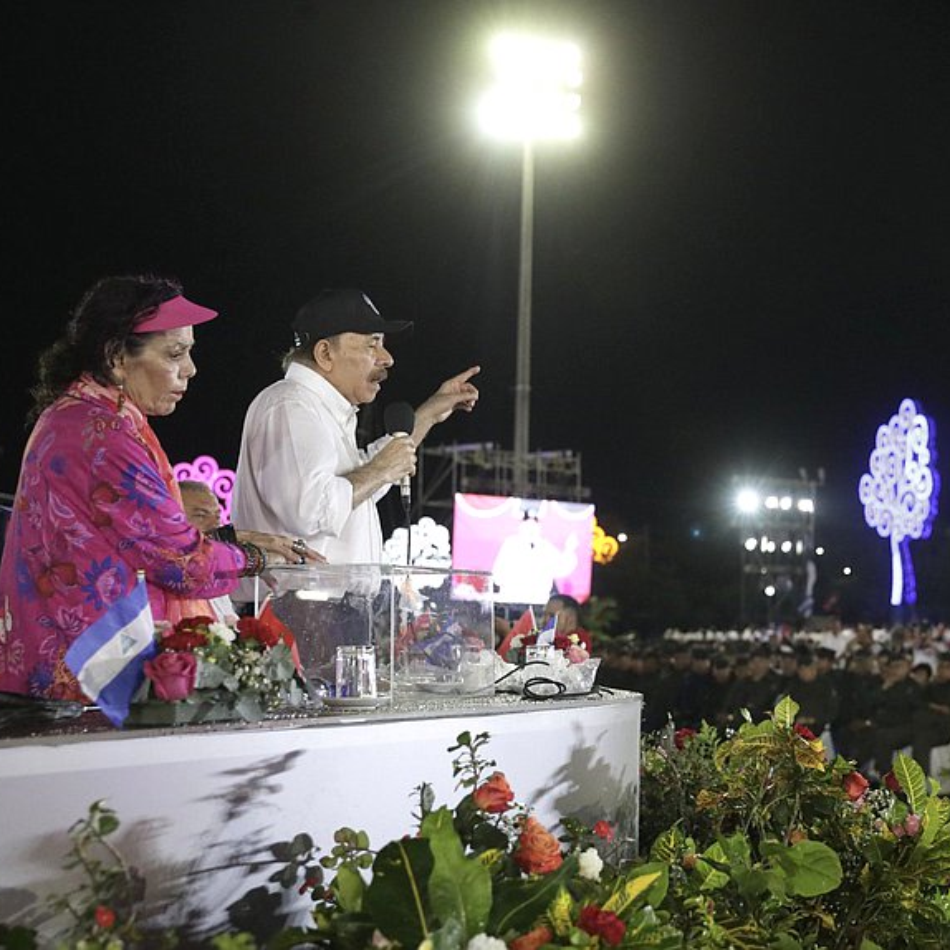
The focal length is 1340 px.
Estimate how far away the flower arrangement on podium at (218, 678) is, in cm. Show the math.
Opposite edges: (131, 706), (308, 696)
Actual size parallel to the image plane ≈ 33.0 cm
Size in the image = sqrt((308 - 131)^2 + (706 - 696)^2) = 177 px
Distance = focal length * actual size / size in the image = 1340 * 33.0 / 177 = 249.8 cm
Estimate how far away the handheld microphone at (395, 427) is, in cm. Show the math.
Opposite edges: (405, 402), (405, 524)
Actual size parallel to the image plane ≈ 32.6 cm
Size in the image = 524 - 402 = 122 px
Distance = focal length * actual size / size in the image = 1340 * 32.6 / 122 = 358.1 cm
